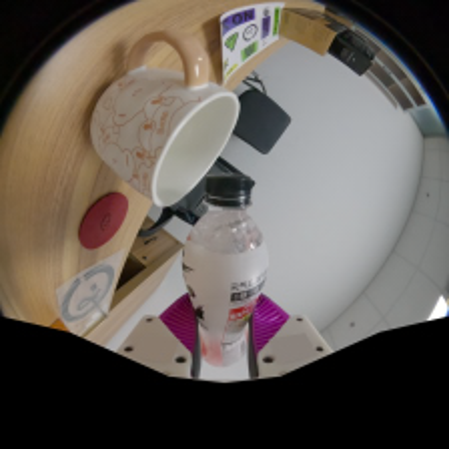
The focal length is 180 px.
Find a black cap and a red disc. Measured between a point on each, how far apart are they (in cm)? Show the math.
Black cap: pixel (231, 189), depth ≈ 9.1 cm
Red disc: pixel (105, 221), depth ≈ 18.8 cm
Difference in the image plane ≈ 15.9 cm
Depth difference = 18.8 - 9.1 = 9.7 cm
Total distance = √(difference in the image plane² + depth difference²) = √(15.9² + 9.7²) = 18.6 cm
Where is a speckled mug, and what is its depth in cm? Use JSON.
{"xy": [157, 133], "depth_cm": 6.6}
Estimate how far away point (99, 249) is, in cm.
21.0
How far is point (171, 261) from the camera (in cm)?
100.1
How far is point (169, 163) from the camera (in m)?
0.144
